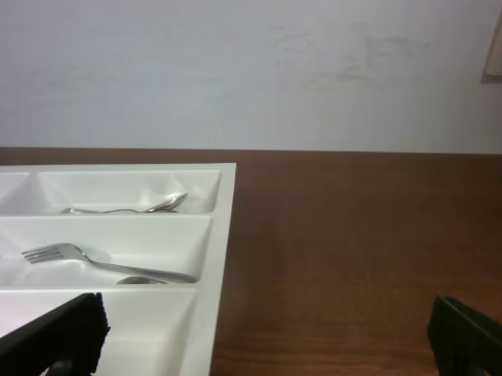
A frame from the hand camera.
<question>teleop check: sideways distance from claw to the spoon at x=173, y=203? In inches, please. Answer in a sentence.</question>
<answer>The lateral offset of the spoon at x=173, y=203 from the gripper fingertips is 4.8 in to the left.</answer>
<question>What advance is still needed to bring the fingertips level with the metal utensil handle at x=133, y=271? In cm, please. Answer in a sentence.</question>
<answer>Projected onto the approach axis, the distance from the fingertips to the metal utensil handle at x=133, y=271 comes to 20.3 cm.</answer>
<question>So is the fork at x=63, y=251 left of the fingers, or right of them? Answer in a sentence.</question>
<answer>To line up with the fork at x=63, y=251, the gripper must shift left.</answer>
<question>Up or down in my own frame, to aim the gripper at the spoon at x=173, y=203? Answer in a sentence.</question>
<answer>In gripper coordinates, the vertical direction toward the spoon at x=173, y=203 is down.</answer>
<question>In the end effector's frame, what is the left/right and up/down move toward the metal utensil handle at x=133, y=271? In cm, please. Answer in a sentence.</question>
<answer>To line the gripper up with the metal utensil handle at x=133, y=271 in its own frame, it should move 13.3 cm to the left and 14.9 cm down.</answer>
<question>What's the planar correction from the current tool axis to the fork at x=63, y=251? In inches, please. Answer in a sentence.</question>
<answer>To center the fork at x=63, y=251 on the tool axis, the gripper moves 8.5 in to the left and 5.5 in down.</answer>
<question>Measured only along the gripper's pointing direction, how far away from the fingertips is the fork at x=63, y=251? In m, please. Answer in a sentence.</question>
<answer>The gripper's remaining advance to be level with the fork at x=63, y=251 is 0.224 m.</answer>
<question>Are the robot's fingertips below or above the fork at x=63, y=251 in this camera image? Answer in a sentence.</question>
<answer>In the camera image, the robot's fingertips are below the fork at x=63, y=251.</answer>
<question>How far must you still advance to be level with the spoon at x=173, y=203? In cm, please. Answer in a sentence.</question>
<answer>The forward offset of the spoon at x=173, y=203 from the gripper's fingertips along the gripper's pointing direction is 32.8 cm.</answer>
